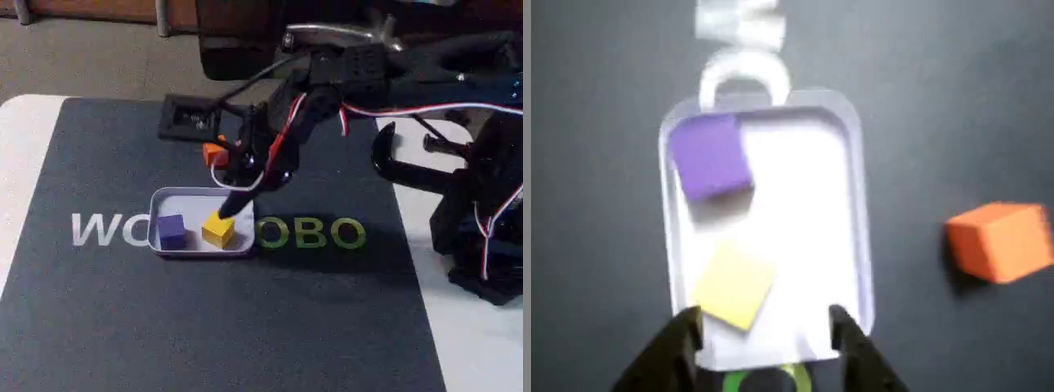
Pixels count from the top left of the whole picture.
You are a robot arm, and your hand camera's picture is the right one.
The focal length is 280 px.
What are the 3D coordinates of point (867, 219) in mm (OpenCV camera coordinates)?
(32, 8, 120)

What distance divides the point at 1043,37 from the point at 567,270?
0.223 meters

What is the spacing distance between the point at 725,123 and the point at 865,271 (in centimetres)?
7.7

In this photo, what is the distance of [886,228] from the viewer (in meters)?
0.121

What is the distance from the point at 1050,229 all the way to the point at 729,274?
0.473ft

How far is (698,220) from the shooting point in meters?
0.112

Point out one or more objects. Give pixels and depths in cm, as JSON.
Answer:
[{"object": "orange block", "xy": [1000, 243], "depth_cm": 10.1}, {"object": "purple block", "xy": [709, 156], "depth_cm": 9.5}]

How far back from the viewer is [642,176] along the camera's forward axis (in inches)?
4.35

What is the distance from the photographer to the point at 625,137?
0.109 metres

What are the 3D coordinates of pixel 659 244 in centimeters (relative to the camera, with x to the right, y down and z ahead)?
(-5.2, 1.7, 11.3)

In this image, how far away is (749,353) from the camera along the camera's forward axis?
0.117 m

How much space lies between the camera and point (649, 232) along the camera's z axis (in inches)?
4.41

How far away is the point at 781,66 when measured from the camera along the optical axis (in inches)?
4.42

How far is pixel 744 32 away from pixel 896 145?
7.6cm

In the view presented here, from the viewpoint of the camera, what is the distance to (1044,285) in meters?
0.129
